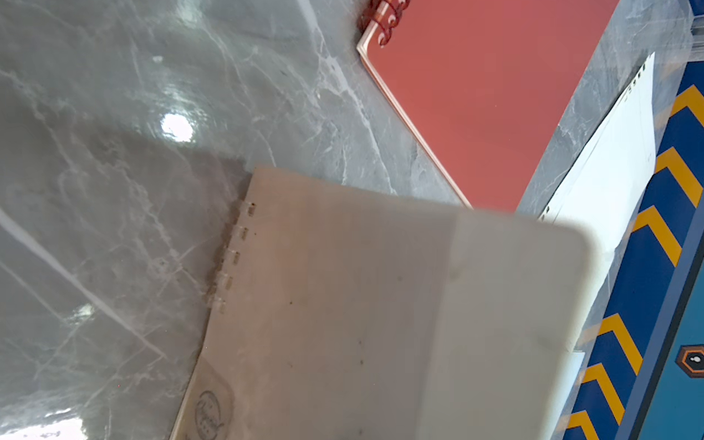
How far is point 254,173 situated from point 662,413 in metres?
0.69

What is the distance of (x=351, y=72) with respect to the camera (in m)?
0.18

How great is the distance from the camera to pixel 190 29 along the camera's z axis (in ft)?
0.44

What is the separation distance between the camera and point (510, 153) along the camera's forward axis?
27.6cm

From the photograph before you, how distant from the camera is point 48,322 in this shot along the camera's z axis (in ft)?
0.40

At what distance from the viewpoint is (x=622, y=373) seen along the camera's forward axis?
1.891 ft

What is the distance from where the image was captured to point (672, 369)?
53.5cm

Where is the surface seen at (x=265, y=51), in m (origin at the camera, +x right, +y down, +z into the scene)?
(-0.034, -0.061, 0.153)

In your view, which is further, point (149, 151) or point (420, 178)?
point (420, 178)

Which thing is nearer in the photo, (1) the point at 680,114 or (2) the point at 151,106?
(2) the point at 151,106

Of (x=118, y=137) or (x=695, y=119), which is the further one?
(x=695, y=119)

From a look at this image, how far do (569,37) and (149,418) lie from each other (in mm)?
353

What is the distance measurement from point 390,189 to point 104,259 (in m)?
0.14

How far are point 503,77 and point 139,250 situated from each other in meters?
0.23

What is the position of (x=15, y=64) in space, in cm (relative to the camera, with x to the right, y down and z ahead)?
(-9.5, -4.1, 10.8)

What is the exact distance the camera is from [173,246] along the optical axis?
0.14m

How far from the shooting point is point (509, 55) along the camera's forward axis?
251 millimetres
